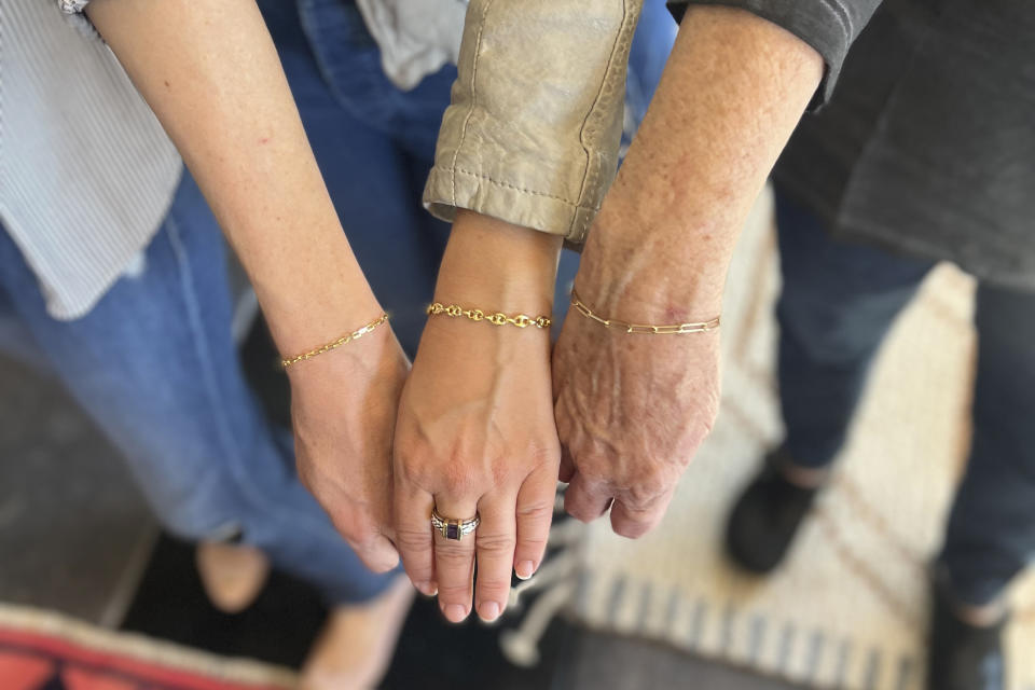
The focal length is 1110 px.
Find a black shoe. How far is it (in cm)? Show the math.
Location: (767, 519)
Endpoints: (746, 568), (785, 456)
Size in the image = √((785 − 746)² + (568 − 456)²) = 119 px
Actual size ≈ 16.0 cm
Distance = focal length × actual size / size in the image = 1110 × 16.0 / 119 = 149.2 cm
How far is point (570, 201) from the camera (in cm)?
77.4
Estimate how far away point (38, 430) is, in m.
1.616
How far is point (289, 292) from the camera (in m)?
0.784
